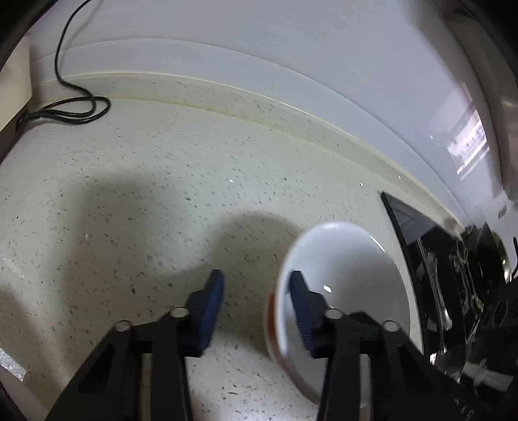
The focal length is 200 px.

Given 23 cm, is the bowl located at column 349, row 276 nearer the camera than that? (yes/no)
yes
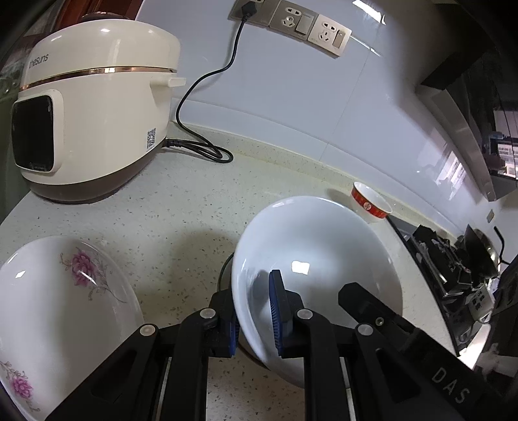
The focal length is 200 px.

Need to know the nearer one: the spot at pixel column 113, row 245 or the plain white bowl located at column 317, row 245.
the plain white bowl located at column 317, row 245
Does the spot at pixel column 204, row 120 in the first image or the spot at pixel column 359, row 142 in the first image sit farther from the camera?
the spot at pixel column 359, row 142 in the first image
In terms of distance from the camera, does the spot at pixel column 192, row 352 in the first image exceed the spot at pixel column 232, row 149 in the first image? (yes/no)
no
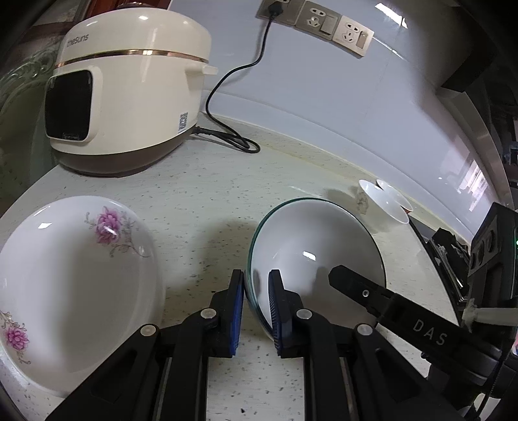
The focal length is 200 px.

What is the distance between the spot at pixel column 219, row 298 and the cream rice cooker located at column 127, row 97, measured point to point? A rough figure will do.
20 cm
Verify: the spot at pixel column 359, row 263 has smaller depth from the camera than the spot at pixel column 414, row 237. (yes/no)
yes
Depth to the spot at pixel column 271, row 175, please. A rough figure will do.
32 cm
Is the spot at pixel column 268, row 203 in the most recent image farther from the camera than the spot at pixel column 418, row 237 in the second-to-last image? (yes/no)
no
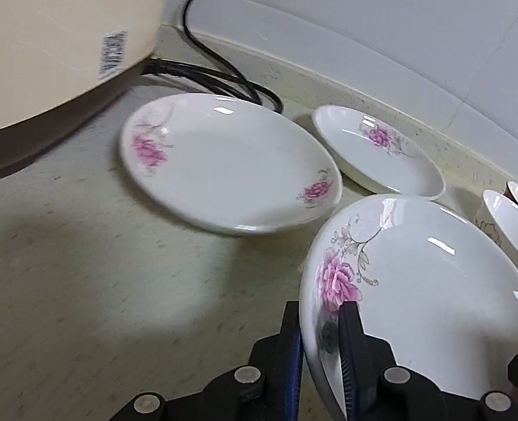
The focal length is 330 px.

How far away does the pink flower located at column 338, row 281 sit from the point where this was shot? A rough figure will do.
13 cm
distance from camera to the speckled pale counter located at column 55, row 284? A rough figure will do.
13 cm
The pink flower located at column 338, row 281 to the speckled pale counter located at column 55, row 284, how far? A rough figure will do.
13 cm
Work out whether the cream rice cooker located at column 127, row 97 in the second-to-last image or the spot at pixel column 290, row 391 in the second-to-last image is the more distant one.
the cream rice cooker located at column 127, row 97 in the second-to-last image
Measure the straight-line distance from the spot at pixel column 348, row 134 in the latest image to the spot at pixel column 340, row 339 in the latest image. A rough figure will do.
28 cm
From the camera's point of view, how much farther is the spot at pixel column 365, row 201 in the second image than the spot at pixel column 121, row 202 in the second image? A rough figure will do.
13 cm
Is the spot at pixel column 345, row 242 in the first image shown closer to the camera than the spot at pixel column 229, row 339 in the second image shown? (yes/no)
no
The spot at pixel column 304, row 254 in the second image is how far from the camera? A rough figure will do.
13 cm
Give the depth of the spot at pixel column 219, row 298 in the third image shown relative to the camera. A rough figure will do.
9 cm
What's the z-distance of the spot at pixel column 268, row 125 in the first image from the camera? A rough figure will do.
26 cm
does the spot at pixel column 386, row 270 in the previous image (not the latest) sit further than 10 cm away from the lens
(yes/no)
yes
